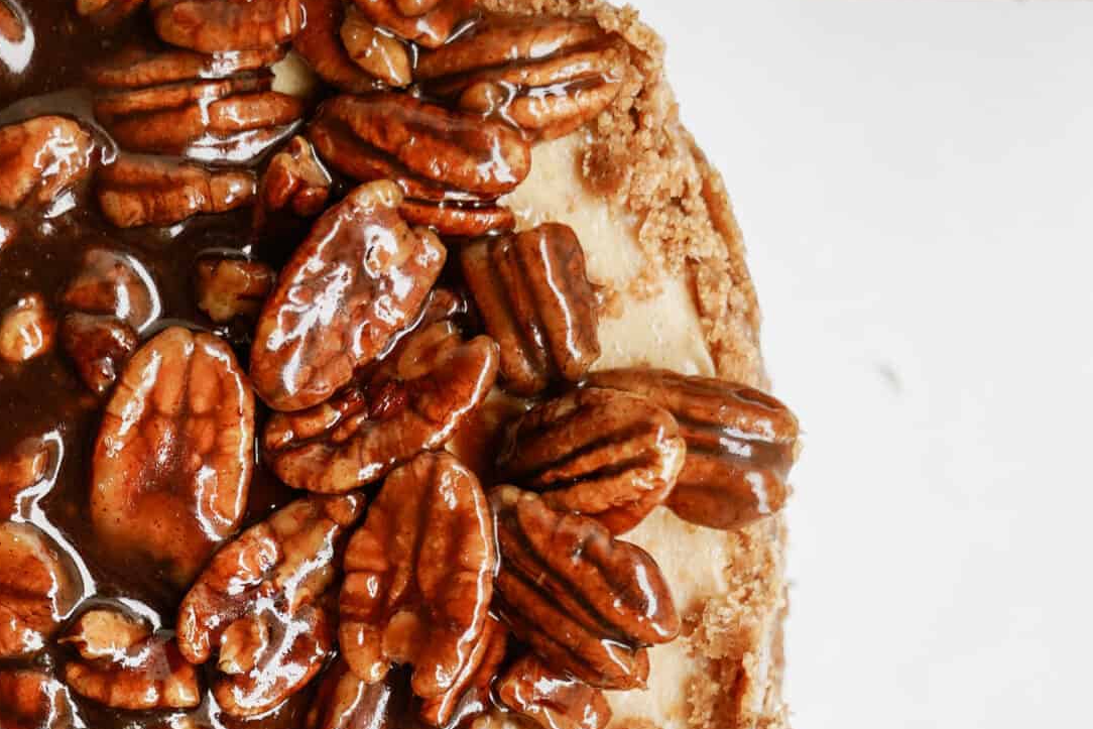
What's the distance to the pecan half @ [420, 577] from the camera position? Round it.
=> Around 0.31 metres.
How wide should I open the fingers to get around the pecan half @ [420, 577]? Round it.
=> Around 0.02 metres.
I'd like the real length of the pecan half @ [420, 577], please. Round it.
=> Around 0.03 metres.
